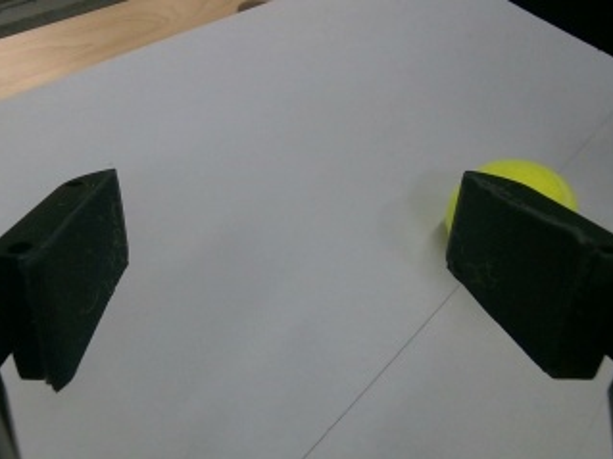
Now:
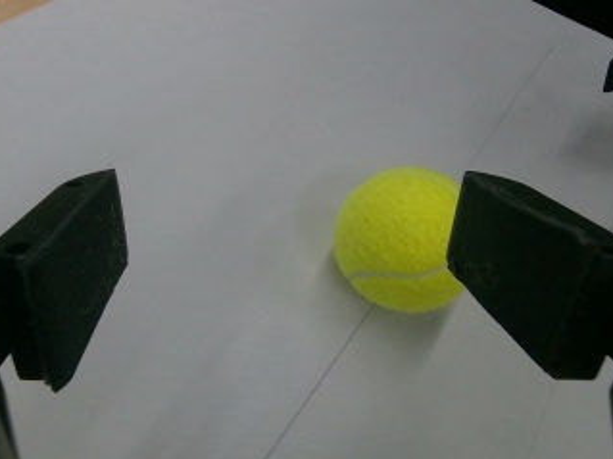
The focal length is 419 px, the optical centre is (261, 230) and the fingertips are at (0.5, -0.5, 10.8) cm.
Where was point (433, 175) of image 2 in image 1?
[546, 169]
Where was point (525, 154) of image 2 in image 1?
[602, 177]
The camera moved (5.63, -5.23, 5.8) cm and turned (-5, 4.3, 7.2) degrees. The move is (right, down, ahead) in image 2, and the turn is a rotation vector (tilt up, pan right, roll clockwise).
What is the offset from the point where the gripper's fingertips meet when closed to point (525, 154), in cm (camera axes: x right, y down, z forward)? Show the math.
Same point in image 1: (602, 177)
Lens distortion: small
Without the rotation = (602, 177) rotated by (5, -4.3, -7.2) degrees = (547, 104)
Parallax in y = 104 − 154 = -50 px
Pixels from centre = 104 − 230 = -126 px
Depth = (focal length × move down − pixels from centre × move ahead) / parallax = (419 × (-5.23) − (-126) × 5.8) / (-50) = (-2191.37 − (-730.8)) / (-50) = -1460.57 / (-50) = 29.2 cm
Right of the camera ≈ 18.6 cm
Down from the camera ≈ -5.4 cm
From the fingertips = (right, down, depth) − fingertips = (18.6, -5.4, 29.2) − (0.5, -0.5, 10.8) = (18.1, -4.9, 18.4) cm
Between the fingers? no
